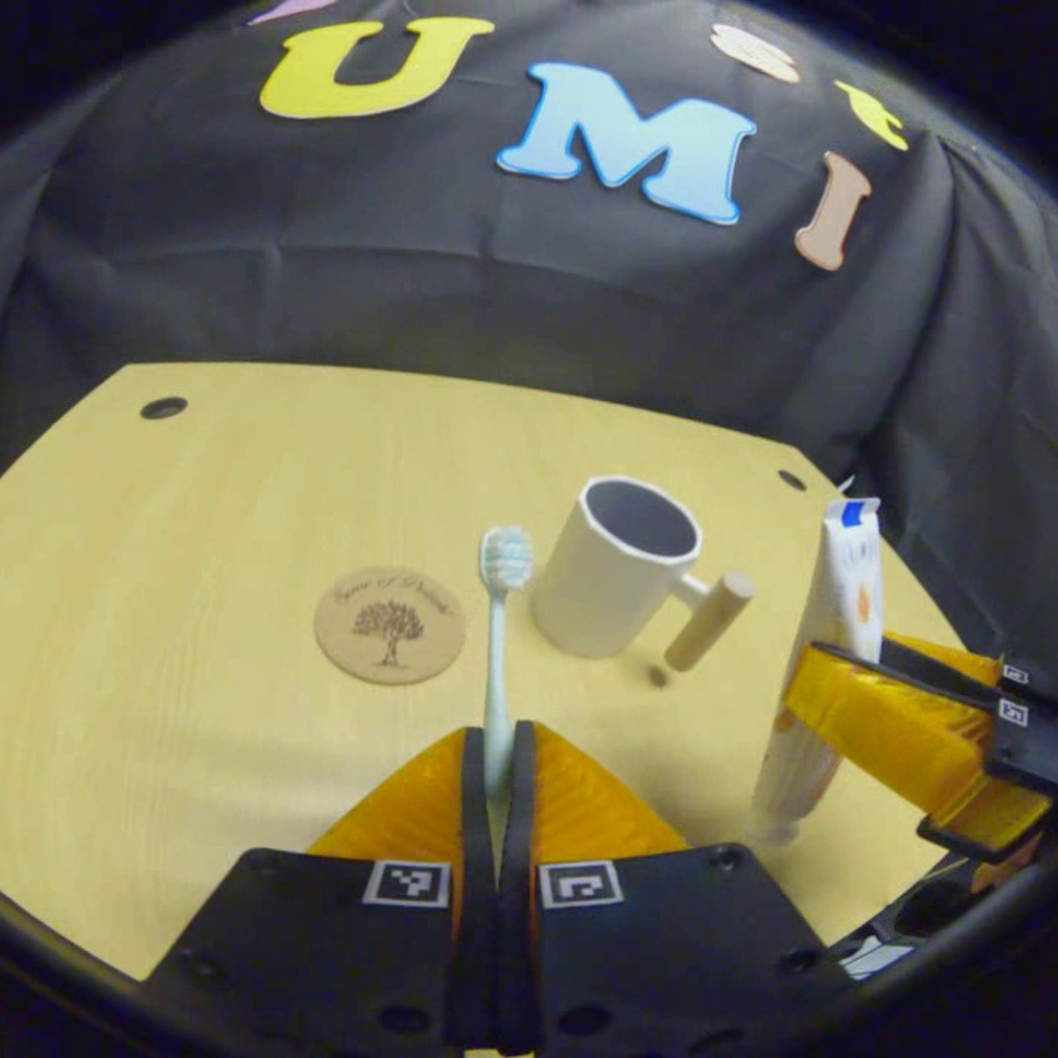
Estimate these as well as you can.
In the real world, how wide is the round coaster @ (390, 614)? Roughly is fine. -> ~0.10 m
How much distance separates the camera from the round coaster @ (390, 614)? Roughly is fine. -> ~0.30 m
